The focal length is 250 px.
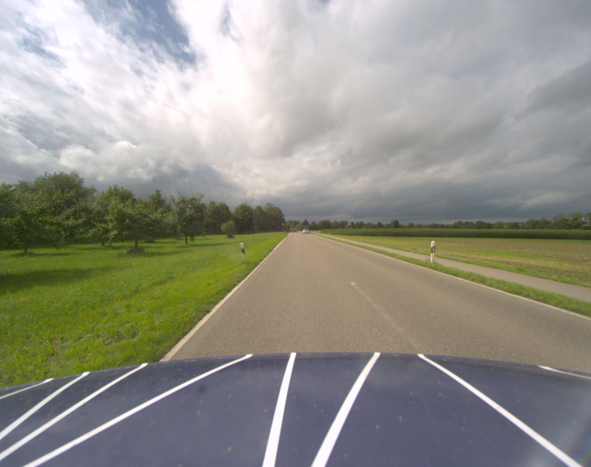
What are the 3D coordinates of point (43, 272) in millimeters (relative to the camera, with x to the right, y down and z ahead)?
(-12911, 2017, 12629)

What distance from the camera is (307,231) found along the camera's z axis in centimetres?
6707

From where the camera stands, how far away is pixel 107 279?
9758 millimetres

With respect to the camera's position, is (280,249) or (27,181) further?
(27,181)

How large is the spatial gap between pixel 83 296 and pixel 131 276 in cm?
256

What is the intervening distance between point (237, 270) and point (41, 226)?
11.0 metres

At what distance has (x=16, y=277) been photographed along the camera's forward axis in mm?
11437

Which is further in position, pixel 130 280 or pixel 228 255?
pixel 228 255

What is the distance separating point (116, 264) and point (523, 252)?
39.2m

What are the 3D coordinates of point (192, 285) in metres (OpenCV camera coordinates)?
(-3.19, 1.59, 7.64)

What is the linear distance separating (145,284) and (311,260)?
286 inches

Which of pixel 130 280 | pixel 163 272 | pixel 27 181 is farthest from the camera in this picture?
pixel 27 181

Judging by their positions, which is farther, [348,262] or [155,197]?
[155,197]

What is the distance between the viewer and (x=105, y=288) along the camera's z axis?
7.51 m

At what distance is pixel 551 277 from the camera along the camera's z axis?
37.6 ft

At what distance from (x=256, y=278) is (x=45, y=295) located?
647cm

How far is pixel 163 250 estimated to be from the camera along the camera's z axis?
2508 centimetres

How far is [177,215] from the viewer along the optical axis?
2820cm

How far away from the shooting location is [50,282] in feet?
33.3

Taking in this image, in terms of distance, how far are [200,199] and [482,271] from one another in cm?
2753

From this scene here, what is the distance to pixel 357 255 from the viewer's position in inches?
567

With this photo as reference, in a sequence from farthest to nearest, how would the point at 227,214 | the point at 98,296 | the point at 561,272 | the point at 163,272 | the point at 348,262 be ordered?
the point at 227,214 → the point at 561,272 → the point at 348,262 → the point at 163,272 → the point at 98,296

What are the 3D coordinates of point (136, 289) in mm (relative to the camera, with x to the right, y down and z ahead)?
(-4769, 1678, 7414)
